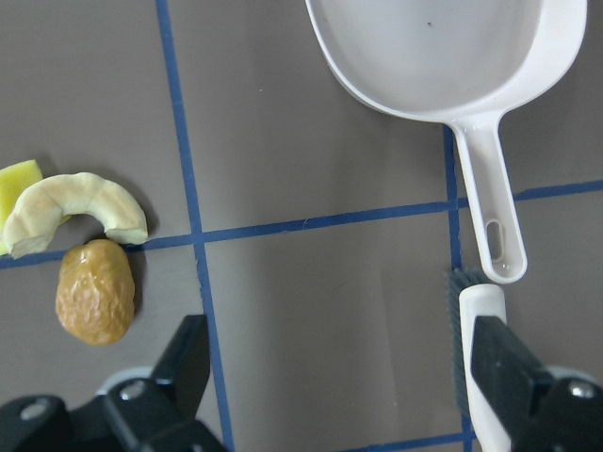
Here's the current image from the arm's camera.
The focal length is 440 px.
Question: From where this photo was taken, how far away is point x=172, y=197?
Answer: 39.9 centimeters.

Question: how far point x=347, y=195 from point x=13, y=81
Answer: Around 31.6 centimeters.

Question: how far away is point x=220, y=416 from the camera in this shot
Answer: Its depth is about 41.4 centimeters.

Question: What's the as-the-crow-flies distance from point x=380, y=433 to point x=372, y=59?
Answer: Estimated: 35.2 centimeters.

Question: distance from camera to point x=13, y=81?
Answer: Close to 38.6 centimeters.

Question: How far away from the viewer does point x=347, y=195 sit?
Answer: Maybe 40.8 centimeters.

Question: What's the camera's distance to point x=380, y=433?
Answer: Around 41.8 centimeters.

